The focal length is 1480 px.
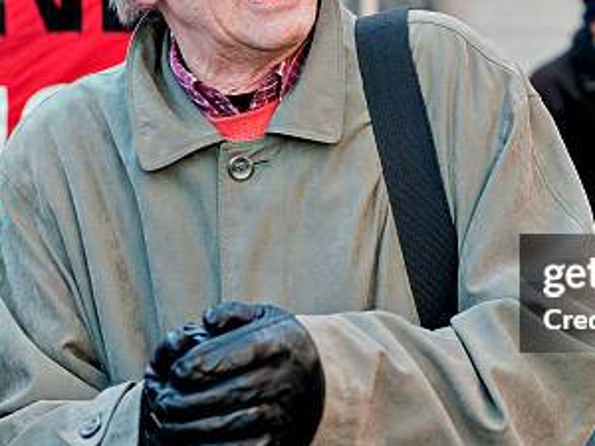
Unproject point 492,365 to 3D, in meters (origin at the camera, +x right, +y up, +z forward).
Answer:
(0.22, -0.16, 1.63)

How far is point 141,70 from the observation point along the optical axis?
6.15 ft

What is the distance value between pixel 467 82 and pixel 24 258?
576 mm

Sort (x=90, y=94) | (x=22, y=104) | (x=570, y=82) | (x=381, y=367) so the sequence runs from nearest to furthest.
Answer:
(x=381, y=367) < (x=90, y=94) < (x=22, y=104) < (x=570, y=82)

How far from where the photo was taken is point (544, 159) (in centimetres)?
179

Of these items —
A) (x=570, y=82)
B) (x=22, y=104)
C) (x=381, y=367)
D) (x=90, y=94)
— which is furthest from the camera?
(x=570, y=82)

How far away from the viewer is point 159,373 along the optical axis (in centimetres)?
155

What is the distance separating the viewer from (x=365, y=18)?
1.87m

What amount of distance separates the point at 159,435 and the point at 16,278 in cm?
38

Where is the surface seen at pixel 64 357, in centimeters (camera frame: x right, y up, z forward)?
(-28, -16, 179)

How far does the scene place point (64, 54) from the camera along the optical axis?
117 inches

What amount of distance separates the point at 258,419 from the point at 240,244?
0.30 metres

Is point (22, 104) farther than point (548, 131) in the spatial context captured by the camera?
Yes

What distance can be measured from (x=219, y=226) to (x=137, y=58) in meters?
0.28

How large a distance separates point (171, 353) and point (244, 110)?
0.42 metres

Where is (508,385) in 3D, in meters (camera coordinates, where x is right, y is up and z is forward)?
(0.23, -0.18, 1.64)

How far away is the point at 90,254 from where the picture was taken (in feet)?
5.90

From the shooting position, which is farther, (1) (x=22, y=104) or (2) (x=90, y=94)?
(1) (x=22, y=104)

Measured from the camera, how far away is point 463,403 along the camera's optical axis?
5.35 feet

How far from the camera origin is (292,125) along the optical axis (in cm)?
175

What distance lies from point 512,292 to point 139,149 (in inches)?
18.6

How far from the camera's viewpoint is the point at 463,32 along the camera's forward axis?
1800mm

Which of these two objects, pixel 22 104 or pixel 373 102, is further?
pixel 22 104
